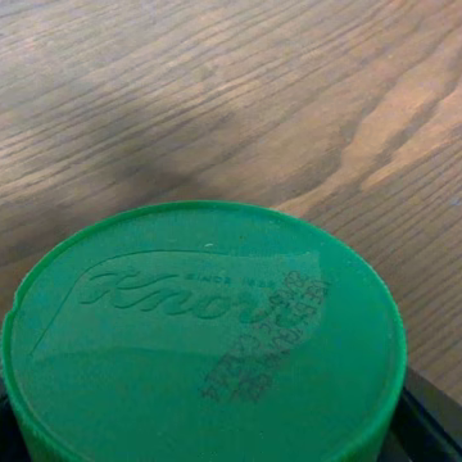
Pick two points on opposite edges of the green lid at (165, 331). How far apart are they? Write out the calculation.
Actual size ~ 6.7 cm
Opposite edges: (3, 331), (403, 331)
Size in pixels = 403 - 3 = 400 px
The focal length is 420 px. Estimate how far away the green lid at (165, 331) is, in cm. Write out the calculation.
Distance = focal length * actual size / size in pixels = 420 * 6.7 / 400 = 7.0 cm
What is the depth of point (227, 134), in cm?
21.5
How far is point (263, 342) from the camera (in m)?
0.068
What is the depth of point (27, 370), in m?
0.065
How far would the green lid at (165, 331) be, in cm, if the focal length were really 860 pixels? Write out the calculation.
Distance = focal length * actual size / size in pixels = 860 * 6.7 / 400 = 14.4 cm
